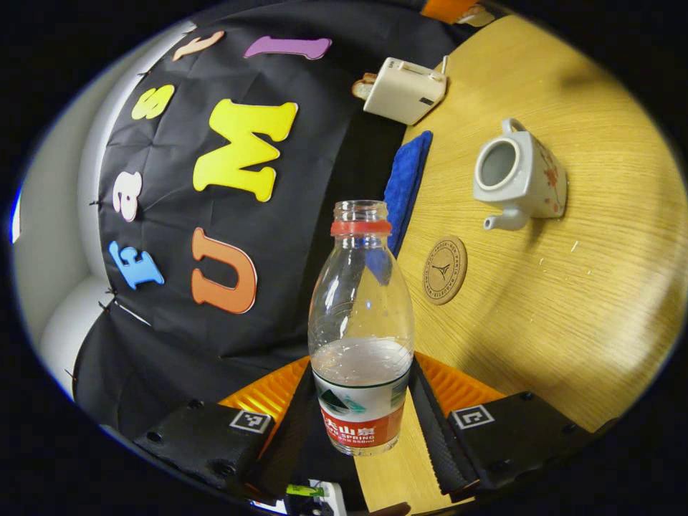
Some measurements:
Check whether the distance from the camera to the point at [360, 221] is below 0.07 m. No
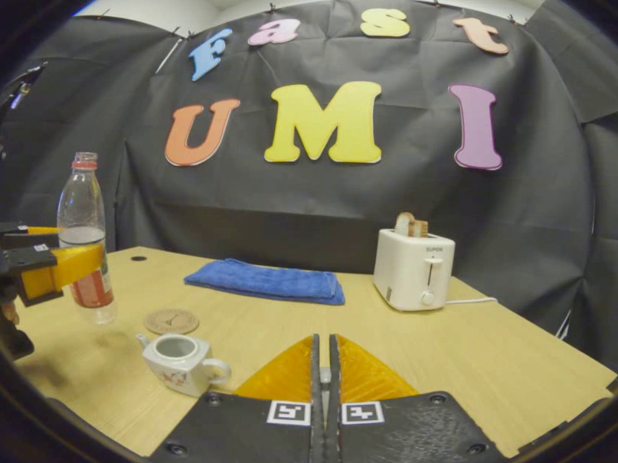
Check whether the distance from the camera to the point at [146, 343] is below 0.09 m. No
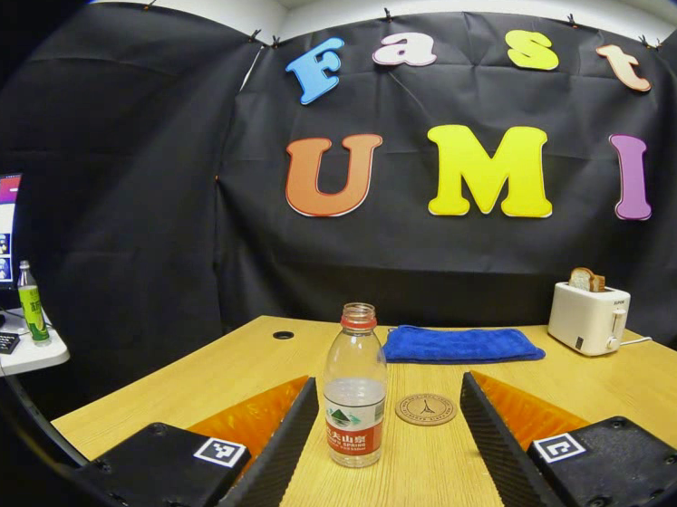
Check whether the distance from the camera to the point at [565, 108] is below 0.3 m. No
